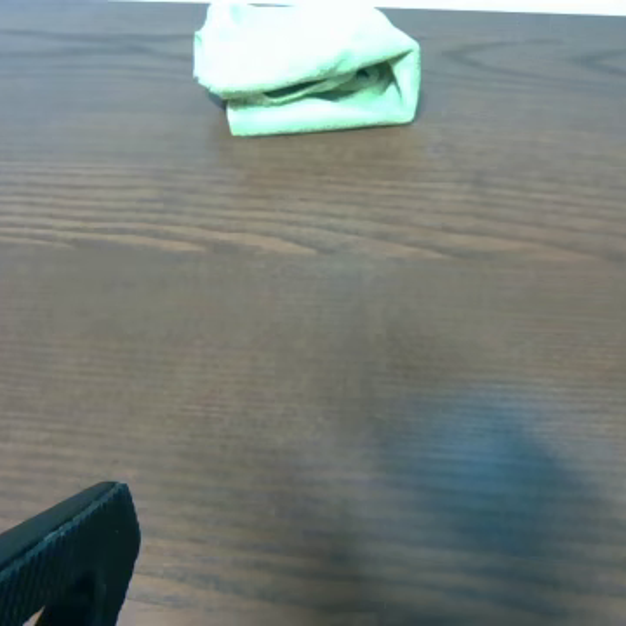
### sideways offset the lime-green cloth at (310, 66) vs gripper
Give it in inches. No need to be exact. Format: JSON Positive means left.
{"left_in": 2}

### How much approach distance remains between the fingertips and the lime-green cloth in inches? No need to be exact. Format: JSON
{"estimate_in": 13}

